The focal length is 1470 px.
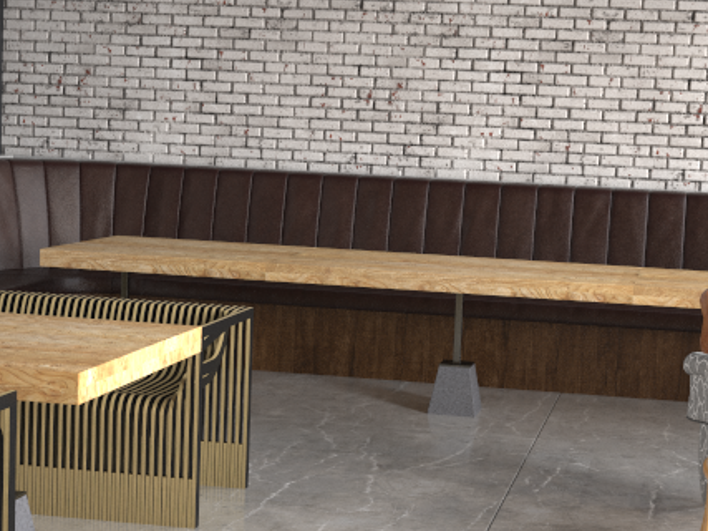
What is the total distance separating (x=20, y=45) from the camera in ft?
32.2

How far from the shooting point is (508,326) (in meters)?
8.24

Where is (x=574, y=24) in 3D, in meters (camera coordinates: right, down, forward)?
(1.36, -1.49, 8.99)

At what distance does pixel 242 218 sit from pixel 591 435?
289cm

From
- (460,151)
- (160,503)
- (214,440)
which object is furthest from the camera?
(460,151)

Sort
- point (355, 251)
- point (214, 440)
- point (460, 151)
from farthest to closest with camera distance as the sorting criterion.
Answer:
point (460, 151)
point (355, 251)
point (214, 440)

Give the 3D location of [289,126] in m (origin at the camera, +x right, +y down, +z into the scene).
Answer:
(-0.41, -0.88, 9.46)

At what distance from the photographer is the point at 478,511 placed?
5.62 metres

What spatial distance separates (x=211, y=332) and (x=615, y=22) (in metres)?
4.50

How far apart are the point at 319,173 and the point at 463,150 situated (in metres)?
0.93

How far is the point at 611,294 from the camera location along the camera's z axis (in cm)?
688

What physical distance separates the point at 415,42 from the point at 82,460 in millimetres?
4568

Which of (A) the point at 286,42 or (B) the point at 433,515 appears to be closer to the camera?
(B) the point at 433,515

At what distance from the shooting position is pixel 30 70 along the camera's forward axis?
9823 mm

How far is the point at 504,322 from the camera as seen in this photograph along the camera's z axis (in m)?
8.25

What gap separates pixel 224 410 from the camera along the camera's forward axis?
5868mm

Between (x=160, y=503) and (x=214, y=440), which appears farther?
(x=214, y=440)

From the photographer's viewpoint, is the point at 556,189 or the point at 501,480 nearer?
the point at 501,480

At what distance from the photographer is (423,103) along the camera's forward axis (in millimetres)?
9246

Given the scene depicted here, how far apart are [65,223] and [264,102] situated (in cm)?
146

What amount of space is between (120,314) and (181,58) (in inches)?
159

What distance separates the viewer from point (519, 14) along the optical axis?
9060mm

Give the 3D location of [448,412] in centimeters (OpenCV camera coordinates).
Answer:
(48, 75, 747)
